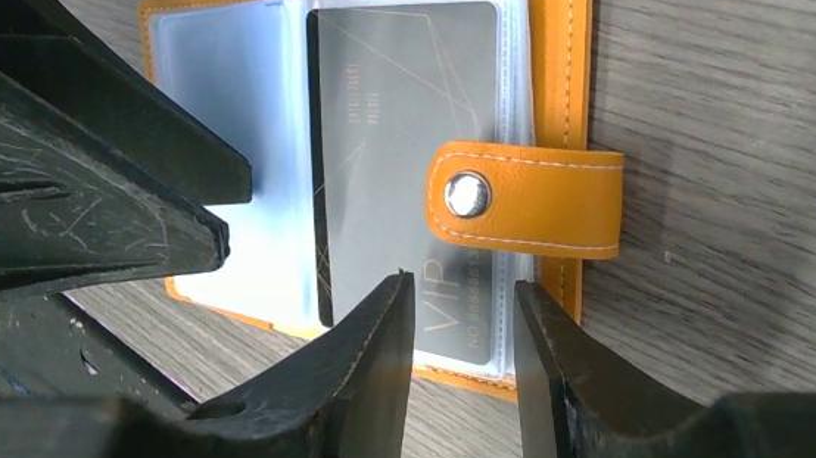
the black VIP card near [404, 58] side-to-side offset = left 0.013 m
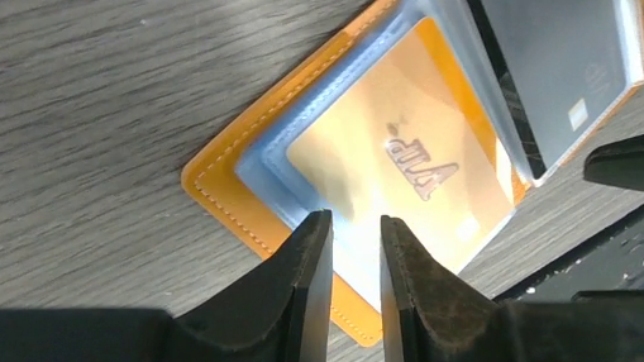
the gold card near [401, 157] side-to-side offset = right 0.015 m
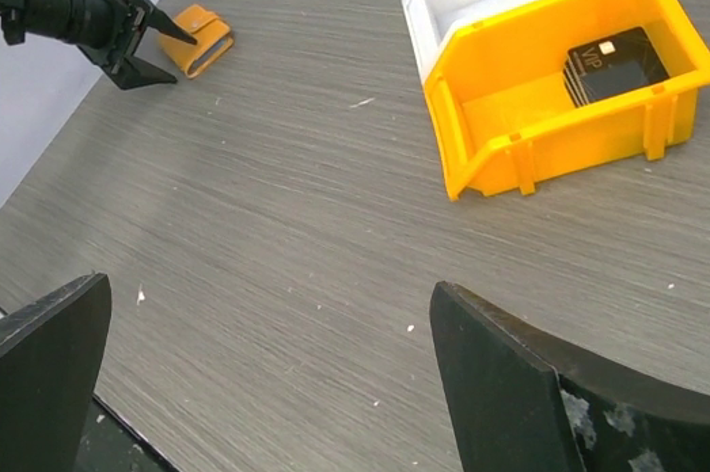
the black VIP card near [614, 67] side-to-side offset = right 0.255 m
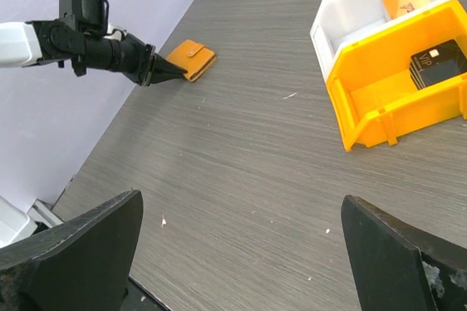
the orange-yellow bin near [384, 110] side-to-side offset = right 0.156 m
